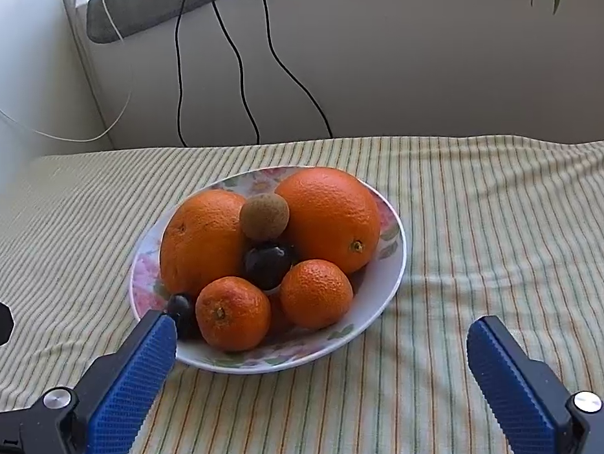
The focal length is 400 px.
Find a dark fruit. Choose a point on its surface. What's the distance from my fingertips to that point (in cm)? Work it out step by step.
Where the fingertips would meet: pixel (322, 320), depth ≈ 12.9 cm
Dark fruit: pixel (268, 263), depth ≈ 20.8 cm
Ahead = object depth − fingertip depth = 20.8 − 12.9 = 7.9 cm
Right of the fingertips ≈ -2.8 cm
Down from the fingertips ≈ -0.9 cm
Distance = √(ahead² + right² + down²) = √(7.9² + (-2.8)² + (-0.9)²) = 8.4 cm
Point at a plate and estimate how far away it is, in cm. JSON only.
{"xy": [375, 283], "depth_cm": 22.4}
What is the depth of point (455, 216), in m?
0.297
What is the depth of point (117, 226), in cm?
33.9
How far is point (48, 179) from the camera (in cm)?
43.7
